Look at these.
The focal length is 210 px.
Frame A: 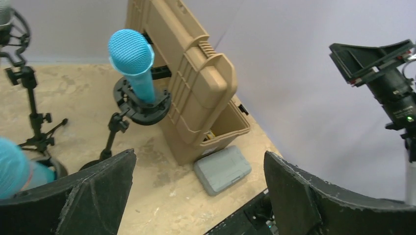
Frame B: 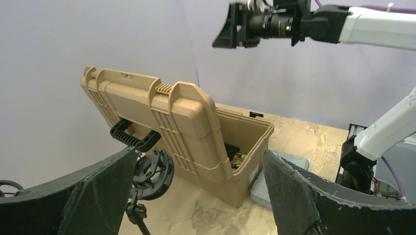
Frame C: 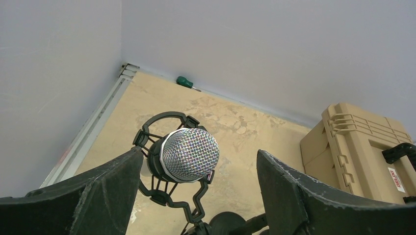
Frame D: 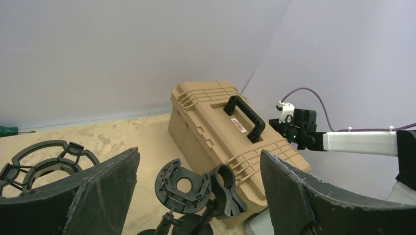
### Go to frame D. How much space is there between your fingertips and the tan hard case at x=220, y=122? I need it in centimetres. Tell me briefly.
I estimate 42.8 centimetres.

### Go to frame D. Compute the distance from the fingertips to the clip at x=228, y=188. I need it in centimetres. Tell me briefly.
Around 28.3 centimetres to the clip at x=228, y=188.

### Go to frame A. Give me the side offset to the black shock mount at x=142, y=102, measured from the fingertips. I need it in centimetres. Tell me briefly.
Approximately 11.0 centimetres to the left.

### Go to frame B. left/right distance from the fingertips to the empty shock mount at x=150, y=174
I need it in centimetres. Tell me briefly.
8.9 centimetres to the left, roughly.

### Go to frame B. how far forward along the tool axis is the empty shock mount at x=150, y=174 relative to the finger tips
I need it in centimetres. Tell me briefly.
Approx. 7.7 centimetres.

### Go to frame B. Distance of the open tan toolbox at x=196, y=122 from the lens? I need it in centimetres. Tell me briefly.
I'd say 34.5 centimetres.

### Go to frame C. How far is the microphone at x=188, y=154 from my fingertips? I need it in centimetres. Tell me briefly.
Around 3.5 centimetres to the microphone at x=188, y=154.

